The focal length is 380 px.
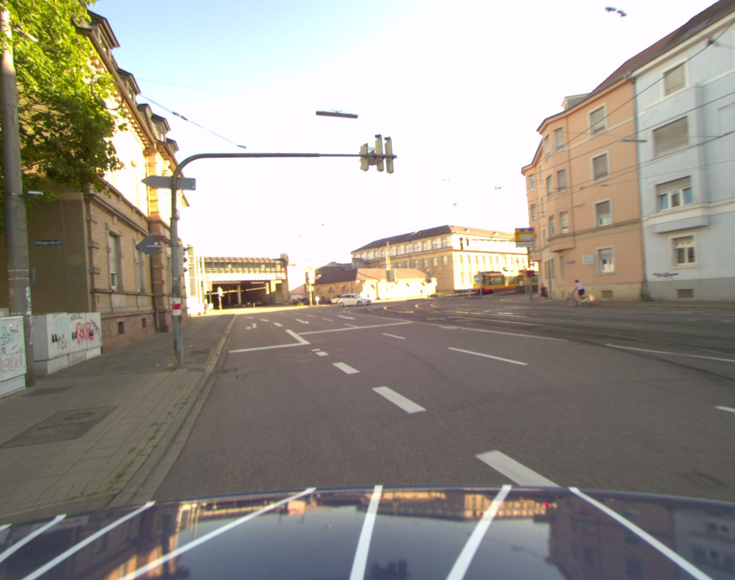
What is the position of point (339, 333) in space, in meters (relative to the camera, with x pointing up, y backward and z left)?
(-1.96, -16.71, 1.20)

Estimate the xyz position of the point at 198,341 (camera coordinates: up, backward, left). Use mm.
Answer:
(-2221, -16631, 7246)

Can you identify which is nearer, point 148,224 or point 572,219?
point 148,224

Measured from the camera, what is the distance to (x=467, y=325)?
16.3 meters

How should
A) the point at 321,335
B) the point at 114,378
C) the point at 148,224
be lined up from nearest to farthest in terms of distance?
the point at 114,378
the point at 321,335
the point at 148,224

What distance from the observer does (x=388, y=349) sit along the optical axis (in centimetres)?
1133

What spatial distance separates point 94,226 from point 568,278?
101 ft

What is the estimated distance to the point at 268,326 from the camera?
2400 cm

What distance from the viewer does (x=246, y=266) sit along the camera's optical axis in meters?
80.6

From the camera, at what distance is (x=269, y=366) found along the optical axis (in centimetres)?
1015

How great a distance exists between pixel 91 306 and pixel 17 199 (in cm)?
556

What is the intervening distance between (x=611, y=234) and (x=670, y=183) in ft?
16.2

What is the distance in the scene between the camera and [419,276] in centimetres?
7460

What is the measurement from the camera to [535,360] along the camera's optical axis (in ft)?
26.8

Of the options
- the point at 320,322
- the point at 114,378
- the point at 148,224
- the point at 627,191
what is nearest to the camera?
the point at 114,378

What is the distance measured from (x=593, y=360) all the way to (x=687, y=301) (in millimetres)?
20140

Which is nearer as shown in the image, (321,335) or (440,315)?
(321,335)

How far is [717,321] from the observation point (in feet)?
44.2

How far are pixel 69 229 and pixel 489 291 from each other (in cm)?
5583

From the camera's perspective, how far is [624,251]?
25.6 metres

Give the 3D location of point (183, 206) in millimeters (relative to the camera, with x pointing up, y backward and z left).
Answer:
(6910, -32211, 15198)

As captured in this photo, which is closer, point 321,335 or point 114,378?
point 114,378

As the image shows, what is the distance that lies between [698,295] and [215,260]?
71.9 m
